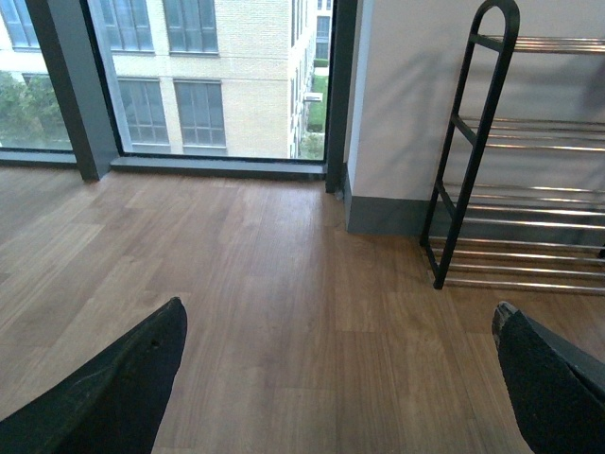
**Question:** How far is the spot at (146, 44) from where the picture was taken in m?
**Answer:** About 1.346 metres.

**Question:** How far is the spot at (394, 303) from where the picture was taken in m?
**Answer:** About 0.816 metres.

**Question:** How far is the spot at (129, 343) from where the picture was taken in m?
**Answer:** About 0.078 metres.

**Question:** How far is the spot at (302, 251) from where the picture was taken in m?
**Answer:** About 0.985 metres.

